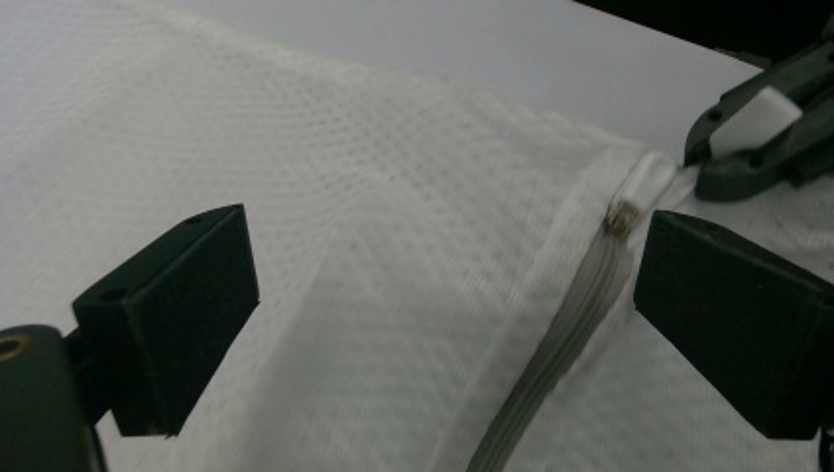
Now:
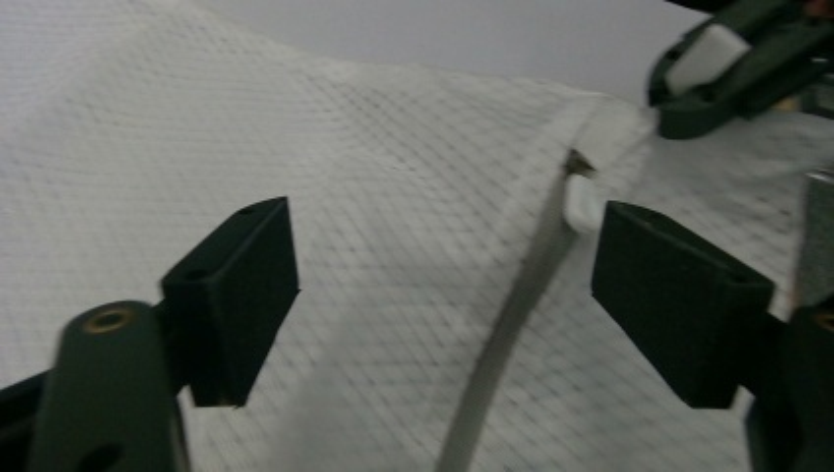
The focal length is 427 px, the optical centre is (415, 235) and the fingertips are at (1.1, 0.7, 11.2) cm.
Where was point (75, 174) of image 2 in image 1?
[86, 194]
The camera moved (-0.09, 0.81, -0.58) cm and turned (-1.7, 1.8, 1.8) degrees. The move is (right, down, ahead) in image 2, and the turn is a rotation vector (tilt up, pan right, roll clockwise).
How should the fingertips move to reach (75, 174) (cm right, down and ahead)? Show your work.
Match in image 1: (86, 194)
Lens distortion: small
With the camera's turn undone = (86, 194) rotated by (1.7, -1.8, -1.8) degrees = (62, 191)
Disparity in y = 191 - 174 = 17 px
Pixels from centre = 191 - 235 = -44 px
Depth = (focal length * move down - pixels from centre * move ahead) / disparity = (427 * 0.81 - (-44) * (-0.58)) / 17 = (345.87 - 25.52) / 17 = 320.35 / 17 = 18.8 cm
Right of the camera = (x - centre x) * depth / focal length = (75 - 415) * 18.8 / 427 = -15.0 cm
Down from the camera = (y - centre y) * depth / focal length = (174 - 235) * 18.8 / 427 = -2.7 cm
From the fingertips = (right, down, depth) - fingertips = (-15.0, -2.7, 18.8) - (1.1, 0.7, 11.2) = (-16.1, -3.4, 7.6) cm
If I closed now, would that point be between the fingertips? no
